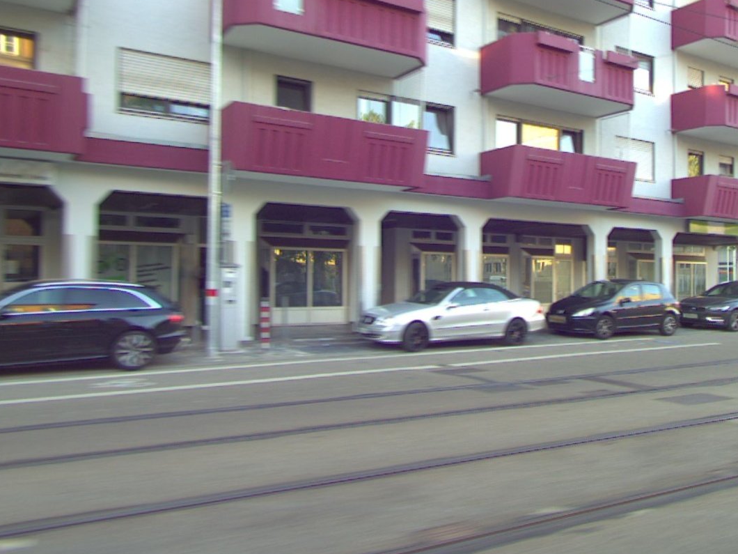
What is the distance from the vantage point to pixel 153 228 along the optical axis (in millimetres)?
18203

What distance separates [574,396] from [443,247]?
14343mm

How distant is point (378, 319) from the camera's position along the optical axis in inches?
582

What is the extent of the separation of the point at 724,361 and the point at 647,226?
37.5 ft

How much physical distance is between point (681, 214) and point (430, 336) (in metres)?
12.8

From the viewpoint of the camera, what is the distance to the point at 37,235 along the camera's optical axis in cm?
1686

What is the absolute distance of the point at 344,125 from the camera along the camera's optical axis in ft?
48.6

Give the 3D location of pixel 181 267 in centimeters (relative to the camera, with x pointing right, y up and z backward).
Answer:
(-493, 24, -1852)

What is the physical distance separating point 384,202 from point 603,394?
9436 millimetres

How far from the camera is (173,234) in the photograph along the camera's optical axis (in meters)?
18.2

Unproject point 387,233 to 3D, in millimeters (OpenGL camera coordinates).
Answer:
(623, 1332, -22010)

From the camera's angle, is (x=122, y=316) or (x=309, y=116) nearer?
(x=122, y=316)

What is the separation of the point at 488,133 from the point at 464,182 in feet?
6.32

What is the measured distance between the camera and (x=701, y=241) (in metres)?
29.6

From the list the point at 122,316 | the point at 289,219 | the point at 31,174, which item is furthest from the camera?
the point at 289,219

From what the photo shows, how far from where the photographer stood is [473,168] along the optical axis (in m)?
18.3

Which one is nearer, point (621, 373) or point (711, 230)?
point (621, 373)

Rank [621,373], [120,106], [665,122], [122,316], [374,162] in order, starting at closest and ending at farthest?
[621,373], [122,316], [120,106], [374,162], [665,122]

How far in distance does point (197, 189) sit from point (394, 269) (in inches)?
336

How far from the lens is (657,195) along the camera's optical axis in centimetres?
2133

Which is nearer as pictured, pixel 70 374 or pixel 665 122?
pixel 70 374

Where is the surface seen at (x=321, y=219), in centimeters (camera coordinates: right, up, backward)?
(-139, 165, -2056)

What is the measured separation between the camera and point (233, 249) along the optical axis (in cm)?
1510
